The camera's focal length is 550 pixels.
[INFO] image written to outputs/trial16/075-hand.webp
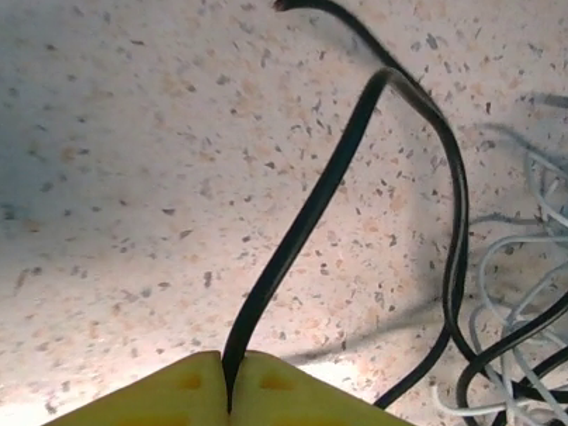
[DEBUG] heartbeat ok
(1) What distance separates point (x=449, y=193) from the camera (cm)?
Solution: 17.8 cm
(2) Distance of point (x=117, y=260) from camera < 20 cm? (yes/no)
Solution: yes
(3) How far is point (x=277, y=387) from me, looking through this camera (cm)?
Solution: 8.0 cm
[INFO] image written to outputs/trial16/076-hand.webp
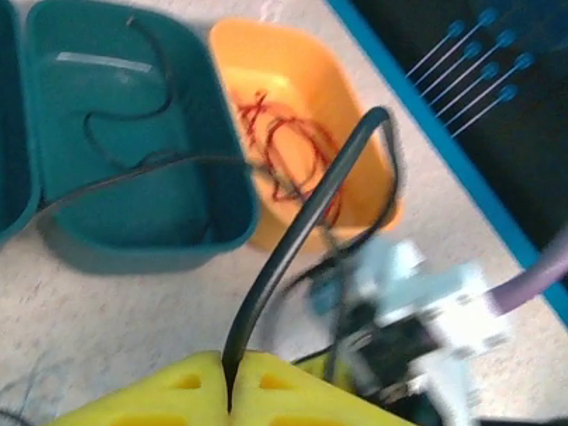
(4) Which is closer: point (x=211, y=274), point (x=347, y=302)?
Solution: point (x=347, y=302)
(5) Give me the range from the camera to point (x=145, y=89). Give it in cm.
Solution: 50.9 cm
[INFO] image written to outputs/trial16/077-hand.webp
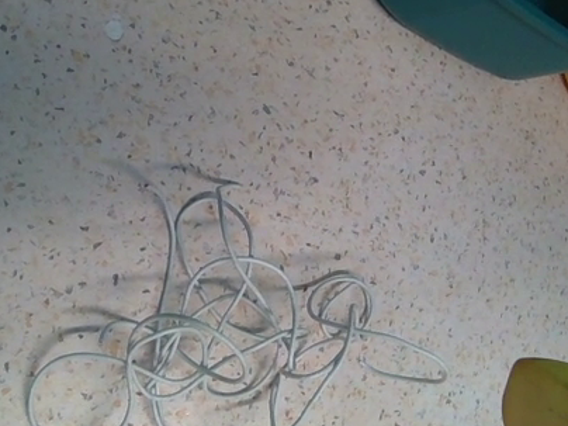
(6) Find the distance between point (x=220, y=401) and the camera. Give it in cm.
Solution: 21.8 cm
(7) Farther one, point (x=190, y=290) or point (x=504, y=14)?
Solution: point (x=504, y=14)
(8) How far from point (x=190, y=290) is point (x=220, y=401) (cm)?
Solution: 5.0 cm
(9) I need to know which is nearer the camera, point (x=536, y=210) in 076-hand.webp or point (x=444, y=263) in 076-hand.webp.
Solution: point (x=444, y=263) in 076-hand.webp
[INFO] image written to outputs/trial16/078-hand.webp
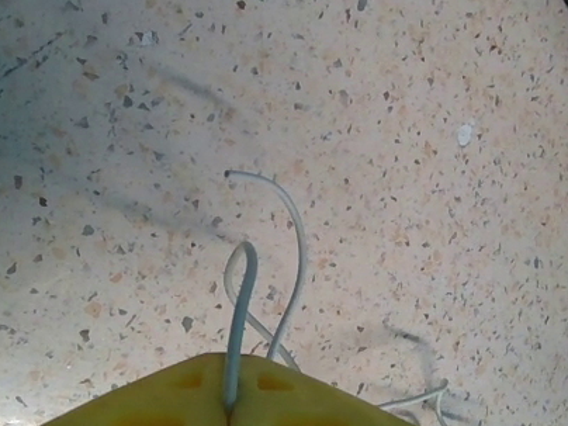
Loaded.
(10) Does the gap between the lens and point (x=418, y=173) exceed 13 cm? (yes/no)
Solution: yes
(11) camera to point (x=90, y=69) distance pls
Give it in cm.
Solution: 12.0 cm
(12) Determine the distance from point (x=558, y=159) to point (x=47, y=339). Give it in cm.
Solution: 20.3 cm
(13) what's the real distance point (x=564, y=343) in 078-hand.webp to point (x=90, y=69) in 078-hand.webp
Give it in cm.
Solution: 23.6 cm
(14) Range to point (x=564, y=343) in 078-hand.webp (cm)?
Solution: 25.9 cm
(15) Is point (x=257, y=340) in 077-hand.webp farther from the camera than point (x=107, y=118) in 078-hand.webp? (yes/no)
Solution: yes
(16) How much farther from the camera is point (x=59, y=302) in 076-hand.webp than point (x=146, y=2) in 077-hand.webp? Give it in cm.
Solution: 16.3 cm
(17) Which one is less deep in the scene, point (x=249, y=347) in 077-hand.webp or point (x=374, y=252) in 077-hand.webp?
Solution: point (x=249, y=347) in 077-hand.webp
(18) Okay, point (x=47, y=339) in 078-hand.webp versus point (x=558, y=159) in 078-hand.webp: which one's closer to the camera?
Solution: point (x=47, y=339) in 078-hand.webp
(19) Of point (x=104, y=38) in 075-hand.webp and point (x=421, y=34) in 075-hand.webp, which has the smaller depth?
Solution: point (x=104, y=38) in 075-hand.webp
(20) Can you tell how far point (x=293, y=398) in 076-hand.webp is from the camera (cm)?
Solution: 7.6 cm
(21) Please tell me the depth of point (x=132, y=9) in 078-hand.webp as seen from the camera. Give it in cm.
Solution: 12.3 cm
